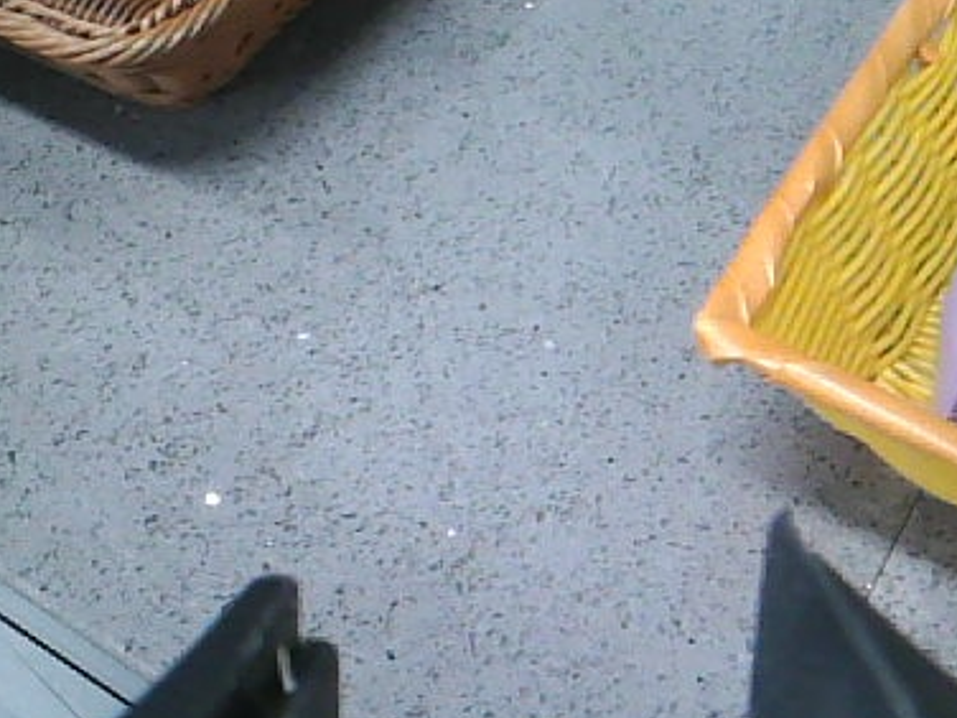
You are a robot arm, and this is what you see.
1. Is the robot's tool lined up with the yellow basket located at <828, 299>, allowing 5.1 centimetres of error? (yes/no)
no
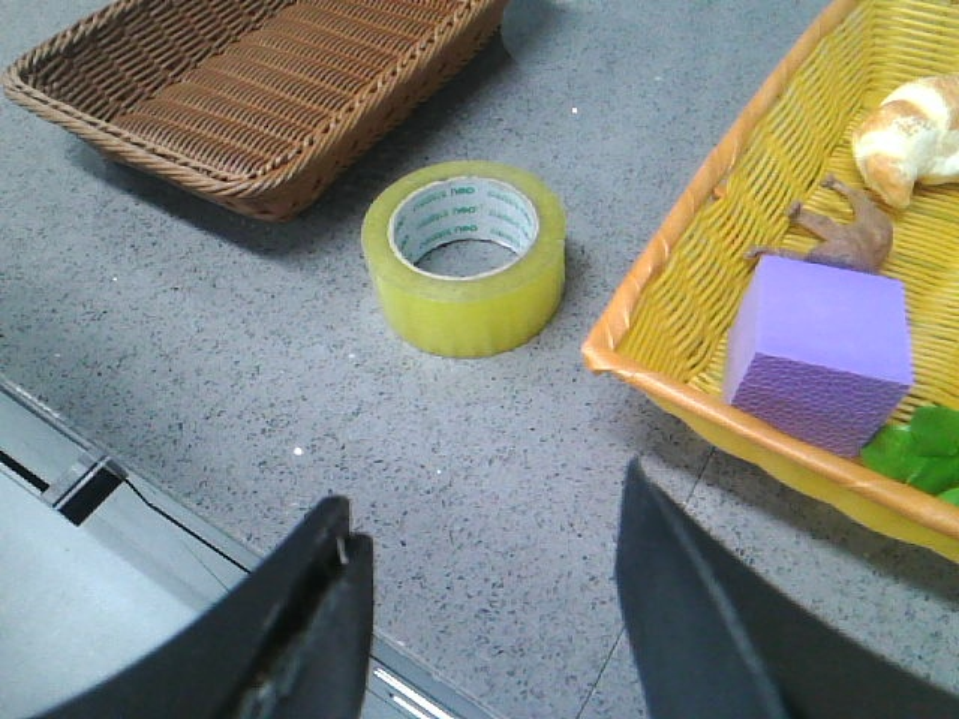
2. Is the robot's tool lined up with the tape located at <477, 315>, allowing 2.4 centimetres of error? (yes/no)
no
